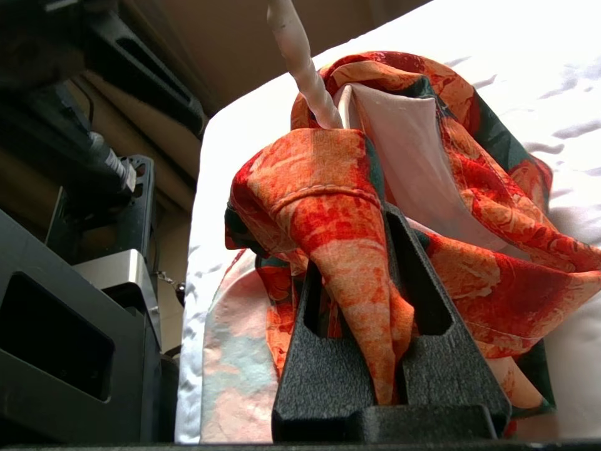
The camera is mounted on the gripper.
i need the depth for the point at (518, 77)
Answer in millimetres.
468 mm
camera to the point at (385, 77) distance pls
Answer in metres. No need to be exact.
0.21 m
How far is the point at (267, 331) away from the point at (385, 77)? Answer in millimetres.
298 mm
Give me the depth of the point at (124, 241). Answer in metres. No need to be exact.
0.56 m
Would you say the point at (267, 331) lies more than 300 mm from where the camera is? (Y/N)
Y
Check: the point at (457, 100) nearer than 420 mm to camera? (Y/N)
Y
